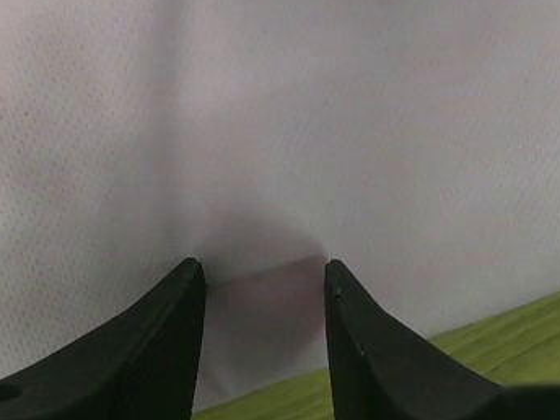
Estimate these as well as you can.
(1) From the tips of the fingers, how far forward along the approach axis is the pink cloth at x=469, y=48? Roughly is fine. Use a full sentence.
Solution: To be level with the pink cloth, the gripper must still advance 4 cm.
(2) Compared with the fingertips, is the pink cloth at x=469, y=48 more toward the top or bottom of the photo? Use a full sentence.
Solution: The pink cloth at x=469, y=48 is closer to the top edge than the fingertips.
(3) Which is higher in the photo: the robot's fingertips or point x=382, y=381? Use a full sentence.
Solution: The robot's fingertips are higher in the photo.
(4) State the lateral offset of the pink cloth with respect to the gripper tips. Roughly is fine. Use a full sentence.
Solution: The left/right gap between the gripper fingers and the pink cloth measures 5 cm to the right.
